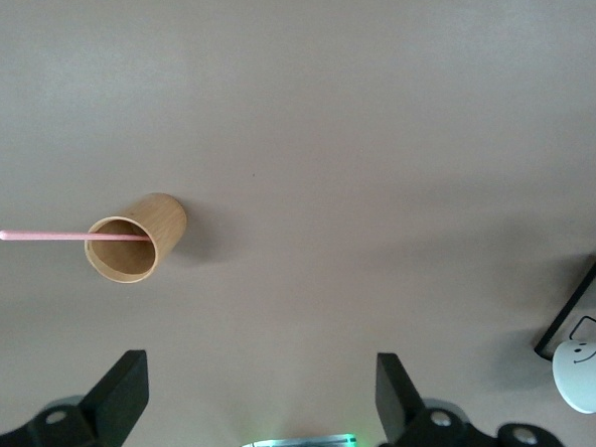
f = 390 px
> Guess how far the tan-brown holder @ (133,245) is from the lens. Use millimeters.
I'd estimate 509 millimeters.
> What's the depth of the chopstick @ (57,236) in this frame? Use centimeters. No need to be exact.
It's about 38 centimeters away.
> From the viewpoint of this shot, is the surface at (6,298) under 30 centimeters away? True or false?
False.
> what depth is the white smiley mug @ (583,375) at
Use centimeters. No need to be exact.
Somewhere near 50 centimeters.
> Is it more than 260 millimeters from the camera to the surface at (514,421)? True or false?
True.
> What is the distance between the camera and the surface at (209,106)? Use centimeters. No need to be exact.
Maybe 51 centimeters.
